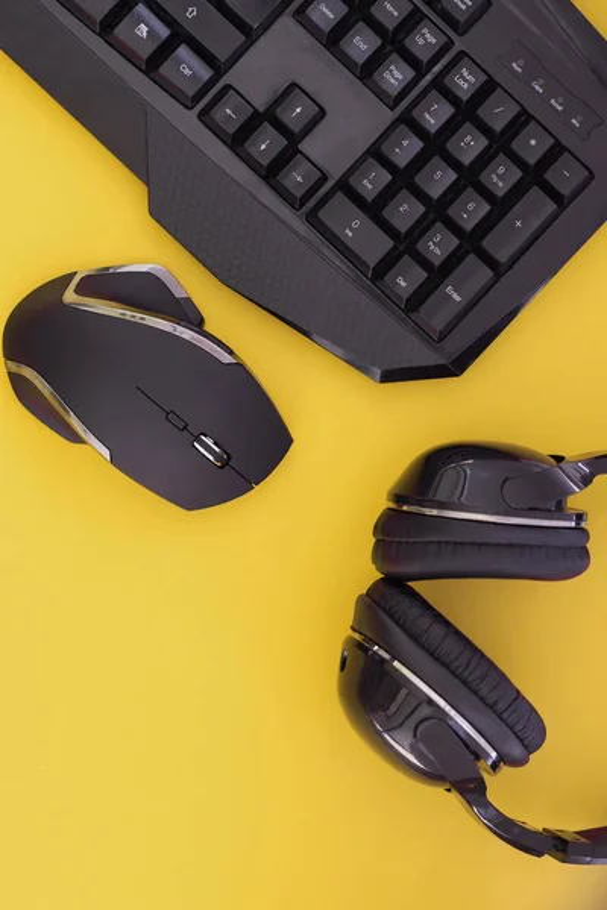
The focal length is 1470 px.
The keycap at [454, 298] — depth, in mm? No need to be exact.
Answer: That's 609 mm.
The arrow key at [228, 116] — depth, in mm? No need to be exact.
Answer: That's 595 mm.
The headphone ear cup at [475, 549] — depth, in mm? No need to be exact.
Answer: That's 575 mm.
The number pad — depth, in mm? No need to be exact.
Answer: That's 606 mm.
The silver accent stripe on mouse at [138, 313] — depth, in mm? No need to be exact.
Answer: That's 610 mm.
